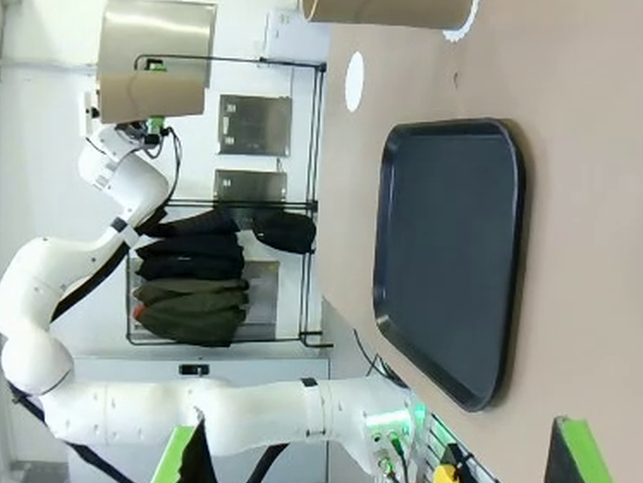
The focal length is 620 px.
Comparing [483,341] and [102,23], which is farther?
[102,23]

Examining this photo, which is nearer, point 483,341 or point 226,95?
point 483,341

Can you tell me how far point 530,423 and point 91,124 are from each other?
861mm

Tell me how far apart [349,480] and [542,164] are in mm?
3907

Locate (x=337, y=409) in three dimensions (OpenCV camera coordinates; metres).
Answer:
(0.026, 0.284, 1.030)

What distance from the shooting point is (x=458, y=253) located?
1.982ft

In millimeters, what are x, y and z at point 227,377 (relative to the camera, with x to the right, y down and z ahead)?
(-671, 956, 4326)

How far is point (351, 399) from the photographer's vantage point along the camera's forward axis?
1.039m

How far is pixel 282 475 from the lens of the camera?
179.63 inches

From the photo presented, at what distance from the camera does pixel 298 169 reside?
4515 millimetres

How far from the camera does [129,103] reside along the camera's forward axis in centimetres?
90.1

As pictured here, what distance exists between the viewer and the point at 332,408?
3.376 ft

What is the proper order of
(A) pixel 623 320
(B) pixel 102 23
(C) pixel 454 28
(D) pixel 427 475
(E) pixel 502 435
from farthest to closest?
(B) pixel 102 23, (D) pixel 427 475, (C) pixel 454 28, (E) pixel 502 435, (A) pixel 623 320

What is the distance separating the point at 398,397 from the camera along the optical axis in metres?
1.047

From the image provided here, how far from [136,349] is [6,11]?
103.24 inches

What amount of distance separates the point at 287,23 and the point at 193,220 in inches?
59.89

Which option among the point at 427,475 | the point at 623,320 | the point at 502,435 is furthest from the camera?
the point at 427,475

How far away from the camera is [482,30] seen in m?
0.560

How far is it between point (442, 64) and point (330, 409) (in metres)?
0.619

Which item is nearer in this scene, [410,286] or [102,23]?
[410,286]

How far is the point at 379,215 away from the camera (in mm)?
804

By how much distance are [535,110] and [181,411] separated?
775 mm

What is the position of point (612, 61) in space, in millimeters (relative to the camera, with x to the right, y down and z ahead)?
(193, -123, 375)
